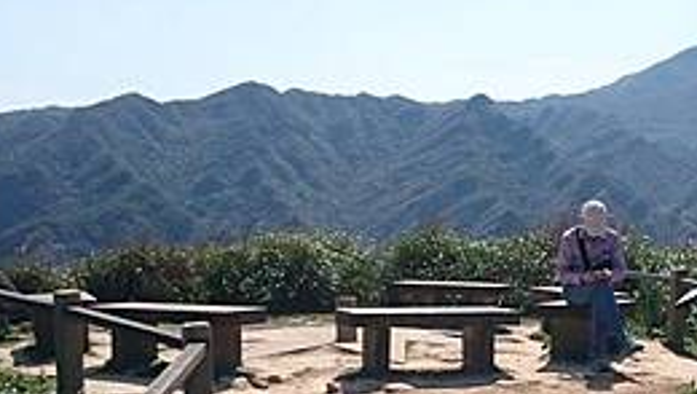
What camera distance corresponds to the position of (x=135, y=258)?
41.2 ft

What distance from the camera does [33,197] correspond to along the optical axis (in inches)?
3320

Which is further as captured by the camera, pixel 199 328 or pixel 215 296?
pixel 215 296

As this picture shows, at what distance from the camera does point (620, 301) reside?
8.91 meters

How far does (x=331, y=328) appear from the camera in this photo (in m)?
11.0

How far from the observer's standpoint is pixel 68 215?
8045 centimetres

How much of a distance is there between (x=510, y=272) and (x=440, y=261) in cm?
85

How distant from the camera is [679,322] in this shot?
8.99 metres

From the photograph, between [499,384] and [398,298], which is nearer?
[499,384]

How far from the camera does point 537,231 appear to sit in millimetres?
13167

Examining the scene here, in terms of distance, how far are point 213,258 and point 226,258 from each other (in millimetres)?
151

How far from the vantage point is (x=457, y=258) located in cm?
1261

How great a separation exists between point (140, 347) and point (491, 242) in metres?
5.59

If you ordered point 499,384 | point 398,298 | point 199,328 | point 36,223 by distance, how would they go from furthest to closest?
point 36,223 → point 398,298 → point 499,384 → point 199,328

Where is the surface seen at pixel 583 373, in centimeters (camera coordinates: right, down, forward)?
(171, 130, 776)

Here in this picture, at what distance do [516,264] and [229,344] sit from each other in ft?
16.1

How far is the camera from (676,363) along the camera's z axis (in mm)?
8124

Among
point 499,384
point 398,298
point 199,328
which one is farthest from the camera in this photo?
point 398,298

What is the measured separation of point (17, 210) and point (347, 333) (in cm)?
7557

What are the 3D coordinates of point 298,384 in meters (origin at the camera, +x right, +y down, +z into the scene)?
(-0.35, 1.35, 7.85)

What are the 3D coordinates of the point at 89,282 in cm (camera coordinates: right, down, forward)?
(-280, 96, 1244)

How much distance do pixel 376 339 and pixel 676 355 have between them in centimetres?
250
